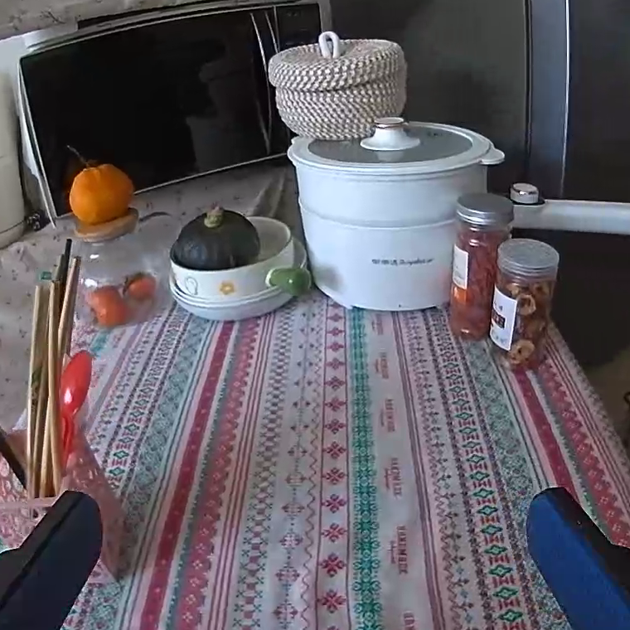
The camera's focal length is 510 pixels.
**Question:** To move the microwave located at (168, 95) toward the middle of the image, do I slide it right or left?
A. right B. left
**Answer:** A

**Question:** Is it false that the squash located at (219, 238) sits right of the photo's centre?
A. yes B. no
**Answer:** A

